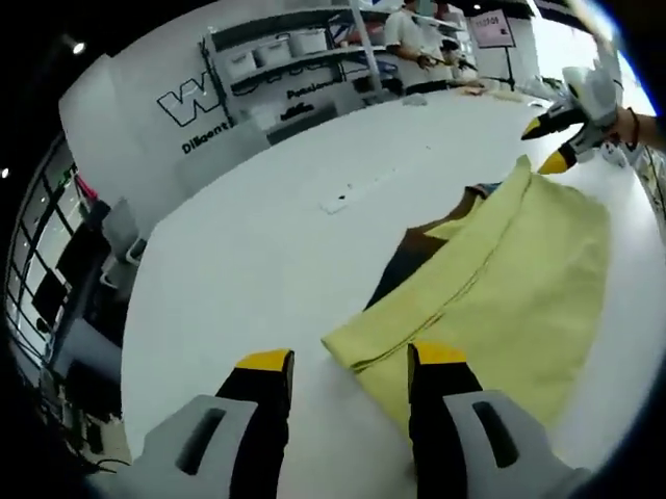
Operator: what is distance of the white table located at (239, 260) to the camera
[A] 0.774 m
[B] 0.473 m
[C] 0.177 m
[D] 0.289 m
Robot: D
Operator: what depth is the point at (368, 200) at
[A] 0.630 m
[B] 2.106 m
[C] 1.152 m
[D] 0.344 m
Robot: D
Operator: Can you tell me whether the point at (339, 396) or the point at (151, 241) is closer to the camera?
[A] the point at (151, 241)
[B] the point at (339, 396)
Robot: B
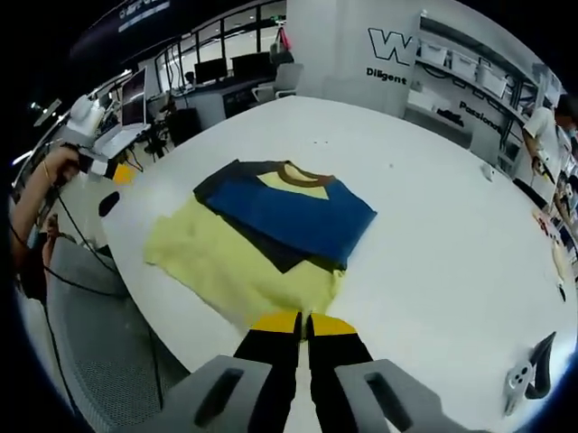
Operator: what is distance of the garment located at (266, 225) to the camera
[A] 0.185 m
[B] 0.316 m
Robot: B
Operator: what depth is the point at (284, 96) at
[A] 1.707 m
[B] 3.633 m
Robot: A
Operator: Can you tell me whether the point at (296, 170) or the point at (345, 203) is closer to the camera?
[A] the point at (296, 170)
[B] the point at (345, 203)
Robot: B
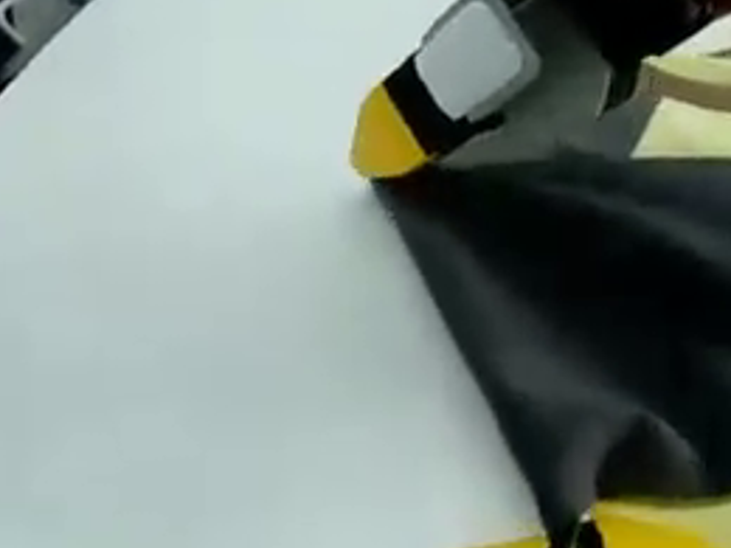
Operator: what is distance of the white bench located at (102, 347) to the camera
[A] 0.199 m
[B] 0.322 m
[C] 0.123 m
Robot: A
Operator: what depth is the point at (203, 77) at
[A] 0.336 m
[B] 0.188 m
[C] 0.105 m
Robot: A
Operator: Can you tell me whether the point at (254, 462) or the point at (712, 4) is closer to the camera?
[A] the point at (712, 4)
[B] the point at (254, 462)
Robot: A
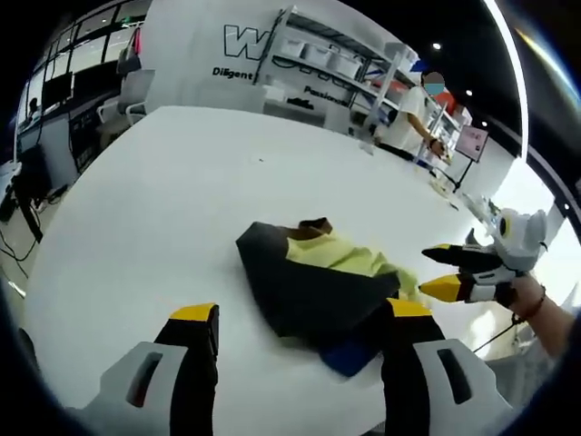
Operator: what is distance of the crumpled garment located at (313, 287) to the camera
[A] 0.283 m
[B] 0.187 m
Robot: B
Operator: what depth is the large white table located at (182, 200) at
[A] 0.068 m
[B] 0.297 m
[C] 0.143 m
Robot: B
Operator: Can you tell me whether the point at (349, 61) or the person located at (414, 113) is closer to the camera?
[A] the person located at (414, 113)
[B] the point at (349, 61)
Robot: A
